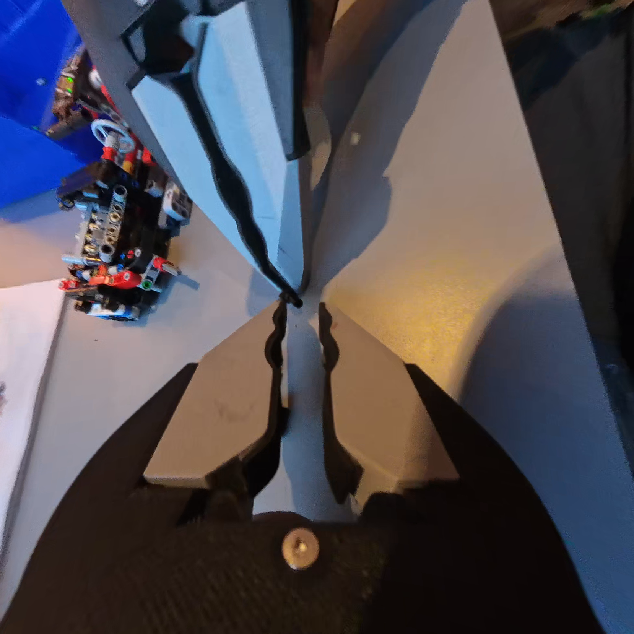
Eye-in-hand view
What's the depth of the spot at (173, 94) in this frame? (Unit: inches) 4.5 inches.
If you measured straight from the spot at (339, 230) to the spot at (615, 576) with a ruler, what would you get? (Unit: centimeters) 16.2 centimeters.
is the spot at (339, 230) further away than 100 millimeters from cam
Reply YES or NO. YES.
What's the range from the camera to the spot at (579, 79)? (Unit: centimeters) 22.8 centimeters.
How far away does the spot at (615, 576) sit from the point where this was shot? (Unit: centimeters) 9.1 centimeters.
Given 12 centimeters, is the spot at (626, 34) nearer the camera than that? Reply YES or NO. NO.
